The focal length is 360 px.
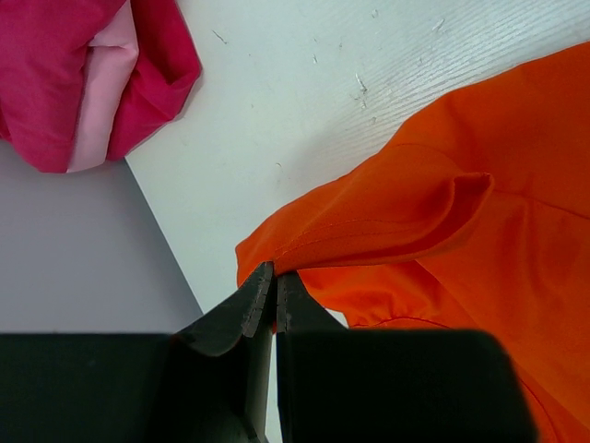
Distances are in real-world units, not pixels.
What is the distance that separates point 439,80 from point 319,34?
0.297 feet

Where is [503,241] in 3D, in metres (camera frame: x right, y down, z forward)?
(0.134, 0.009, 0.225)

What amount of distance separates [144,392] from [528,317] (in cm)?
25.7

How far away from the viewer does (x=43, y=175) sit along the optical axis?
0.371 meters

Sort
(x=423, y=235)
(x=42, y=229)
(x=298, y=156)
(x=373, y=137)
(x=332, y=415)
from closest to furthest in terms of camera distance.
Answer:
(x=332, y=415) → (x=423, y=235) → (x=373, y=137) → (x=298, y=156) → (x=42, y=229)

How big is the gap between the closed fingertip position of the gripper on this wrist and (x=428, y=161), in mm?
112

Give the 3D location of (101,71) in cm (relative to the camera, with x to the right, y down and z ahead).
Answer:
(-15.4, -12.7, 29.1)

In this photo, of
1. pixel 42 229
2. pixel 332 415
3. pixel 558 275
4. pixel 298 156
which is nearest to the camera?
pixel 332 415

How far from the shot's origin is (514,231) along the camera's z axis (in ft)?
0.725

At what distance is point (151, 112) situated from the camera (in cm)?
32.9

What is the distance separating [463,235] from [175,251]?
1.062 ft

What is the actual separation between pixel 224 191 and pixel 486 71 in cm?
23.8

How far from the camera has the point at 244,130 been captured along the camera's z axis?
318 mm

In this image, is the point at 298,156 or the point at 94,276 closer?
the point at 298,156

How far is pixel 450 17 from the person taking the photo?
213 millimetres

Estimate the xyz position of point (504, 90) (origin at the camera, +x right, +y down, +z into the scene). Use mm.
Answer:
(122, -78, 204)

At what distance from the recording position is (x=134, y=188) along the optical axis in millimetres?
441

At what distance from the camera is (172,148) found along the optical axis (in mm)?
370

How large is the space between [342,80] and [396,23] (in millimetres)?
50

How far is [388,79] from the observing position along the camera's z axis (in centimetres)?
24.3

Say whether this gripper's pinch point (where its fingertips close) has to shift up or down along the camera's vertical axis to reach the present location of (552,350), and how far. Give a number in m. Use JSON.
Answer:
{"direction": "down", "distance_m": 0.060}

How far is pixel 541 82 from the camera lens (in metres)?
0.195

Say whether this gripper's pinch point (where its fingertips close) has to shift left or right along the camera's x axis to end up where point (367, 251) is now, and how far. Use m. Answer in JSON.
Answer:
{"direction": "right", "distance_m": 0.037}

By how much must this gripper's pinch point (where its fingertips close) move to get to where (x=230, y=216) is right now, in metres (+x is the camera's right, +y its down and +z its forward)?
(-0.056, -0.028, 0.214)

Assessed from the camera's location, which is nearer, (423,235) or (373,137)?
(423,235)
